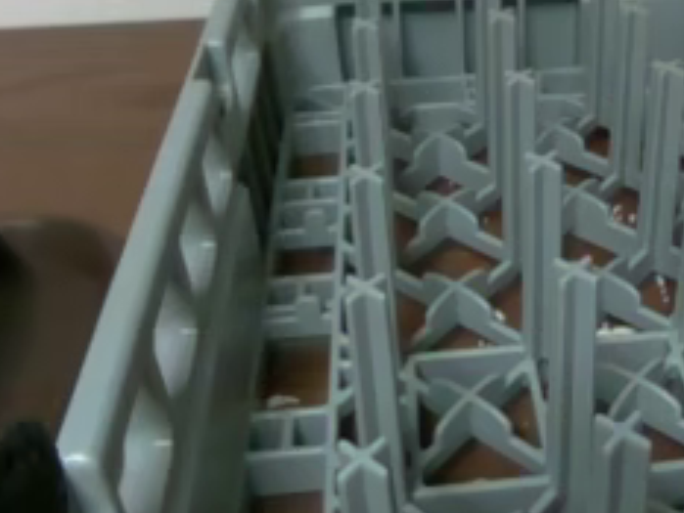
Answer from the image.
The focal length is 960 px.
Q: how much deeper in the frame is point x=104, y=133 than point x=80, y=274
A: Something like 9.7 centimeters.
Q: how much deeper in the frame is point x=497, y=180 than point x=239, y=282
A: Something like 7.7 centimeters.
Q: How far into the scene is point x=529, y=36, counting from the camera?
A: Around 44.6 centimeters.
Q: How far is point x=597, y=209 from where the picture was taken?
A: About 36.4 centimeters.
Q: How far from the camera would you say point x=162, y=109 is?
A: Roughly 51.6 centimeters from the viewpoint.
